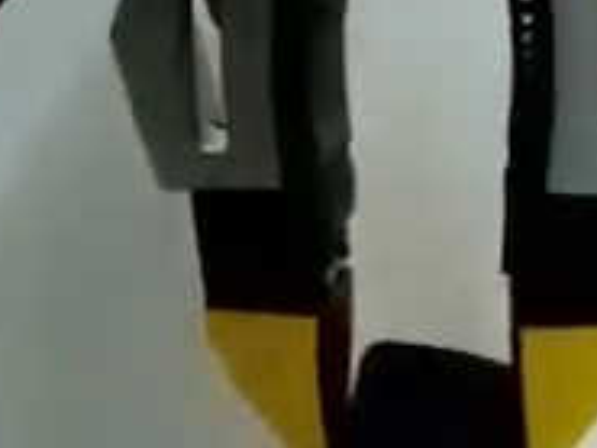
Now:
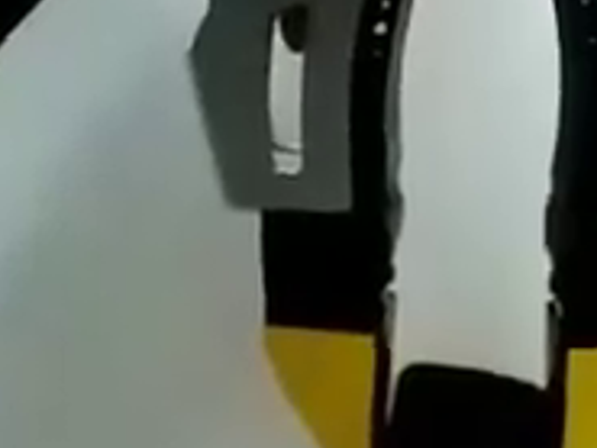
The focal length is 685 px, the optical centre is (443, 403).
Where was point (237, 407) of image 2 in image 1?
[200, 394]
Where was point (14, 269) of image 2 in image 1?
out of view
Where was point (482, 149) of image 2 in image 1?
[460, 119]
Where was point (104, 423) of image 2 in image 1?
[73, 411]
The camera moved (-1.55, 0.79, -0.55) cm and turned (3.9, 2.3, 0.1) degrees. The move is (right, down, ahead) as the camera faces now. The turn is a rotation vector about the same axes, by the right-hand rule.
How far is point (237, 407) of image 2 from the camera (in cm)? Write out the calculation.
Same point in image 1: (200, 394)
Lens distortion: too large to triangulate
Depth ≈ 16.6 cm
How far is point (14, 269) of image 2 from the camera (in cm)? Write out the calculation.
Same point in image 1: out of view, so can't triangulate
Depth ≈ 17.7 cm
